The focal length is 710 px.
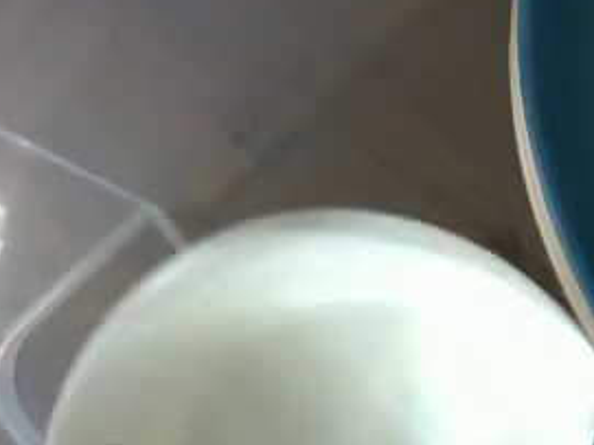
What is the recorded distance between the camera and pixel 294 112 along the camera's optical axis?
0.200 m

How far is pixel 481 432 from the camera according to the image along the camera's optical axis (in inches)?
6.76

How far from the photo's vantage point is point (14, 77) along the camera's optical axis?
0.730 feet

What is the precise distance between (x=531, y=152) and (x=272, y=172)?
9.5 centimetres

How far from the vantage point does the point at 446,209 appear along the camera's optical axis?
0.188m

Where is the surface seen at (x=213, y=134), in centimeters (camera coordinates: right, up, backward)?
(-2.3, 2.5, -20.5)

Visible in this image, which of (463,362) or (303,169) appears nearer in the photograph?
(463,362)

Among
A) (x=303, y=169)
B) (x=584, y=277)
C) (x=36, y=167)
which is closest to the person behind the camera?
(x=584, y=277)

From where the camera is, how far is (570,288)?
0.111m

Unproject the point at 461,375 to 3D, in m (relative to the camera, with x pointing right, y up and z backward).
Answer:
(0.041, -0.038, -0.173)

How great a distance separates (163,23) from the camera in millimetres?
212

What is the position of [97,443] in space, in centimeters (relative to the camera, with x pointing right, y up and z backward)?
(-4.5, -5.1, -16.5)

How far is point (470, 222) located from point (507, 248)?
12 millimetres

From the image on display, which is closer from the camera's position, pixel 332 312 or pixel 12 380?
pixel 332 312

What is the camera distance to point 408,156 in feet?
0.627

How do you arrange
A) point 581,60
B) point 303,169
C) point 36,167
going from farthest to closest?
point 36,167 → point 303,169 → point 581,60

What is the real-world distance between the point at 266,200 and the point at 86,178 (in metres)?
0.056

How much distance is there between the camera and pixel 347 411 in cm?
18.2

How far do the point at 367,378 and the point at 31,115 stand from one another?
12.8cm

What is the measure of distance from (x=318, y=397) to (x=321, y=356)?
1.1 centimetres

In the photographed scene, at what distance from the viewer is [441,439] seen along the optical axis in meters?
0.176

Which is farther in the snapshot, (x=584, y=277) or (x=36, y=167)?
(x=36, y=167)

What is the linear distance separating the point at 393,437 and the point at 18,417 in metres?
0.112
